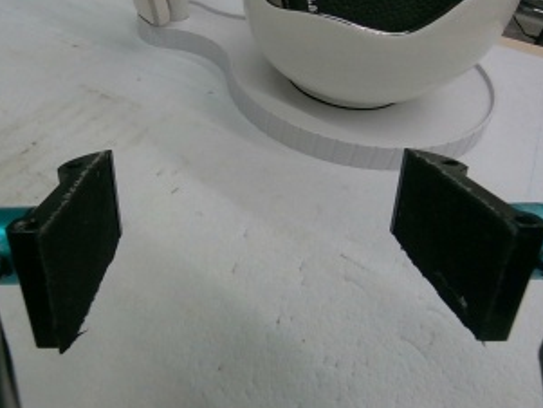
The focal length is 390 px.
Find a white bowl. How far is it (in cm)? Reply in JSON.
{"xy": [359, 65], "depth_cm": 17.7}
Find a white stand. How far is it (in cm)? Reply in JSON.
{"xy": [359, 138], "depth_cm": 20.4}
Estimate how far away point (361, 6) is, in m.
0.181
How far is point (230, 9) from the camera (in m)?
0.340
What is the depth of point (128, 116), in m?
0.230
